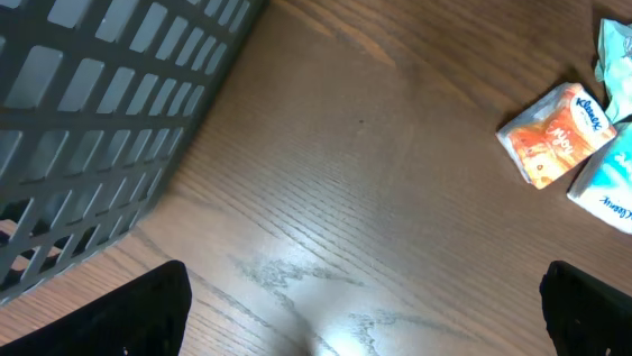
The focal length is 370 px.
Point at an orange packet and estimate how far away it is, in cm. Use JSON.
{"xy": [557, 136], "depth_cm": 27.1}
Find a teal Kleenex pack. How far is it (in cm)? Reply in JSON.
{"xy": [629, 176], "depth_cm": 27.2}
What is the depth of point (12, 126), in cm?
13.7
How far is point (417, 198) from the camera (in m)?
0.31
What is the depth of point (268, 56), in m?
0.32
